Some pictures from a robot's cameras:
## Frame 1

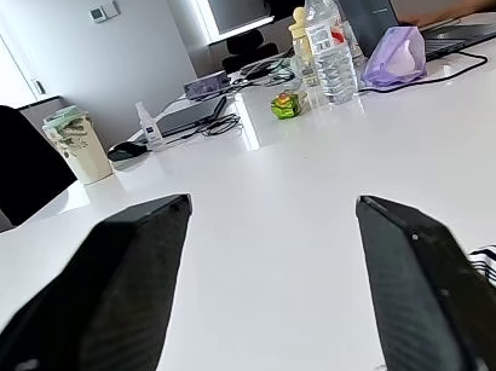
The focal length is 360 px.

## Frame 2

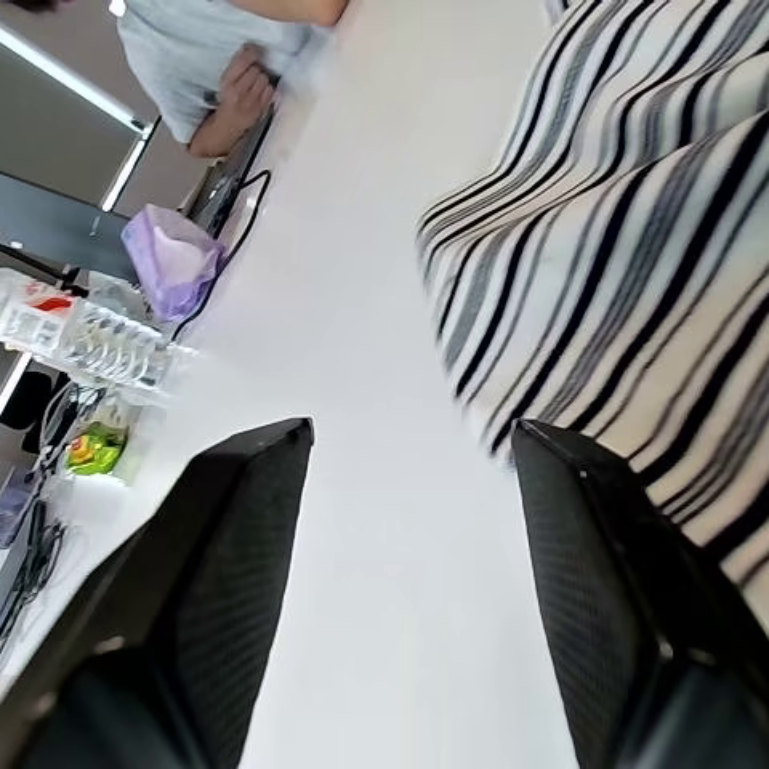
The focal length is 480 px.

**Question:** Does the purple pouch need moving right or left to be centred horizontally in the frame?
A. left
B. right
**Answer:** B. right

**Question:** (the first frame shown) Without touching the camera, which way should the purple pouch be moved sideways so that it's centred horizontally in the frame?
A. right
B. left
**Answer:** B. left

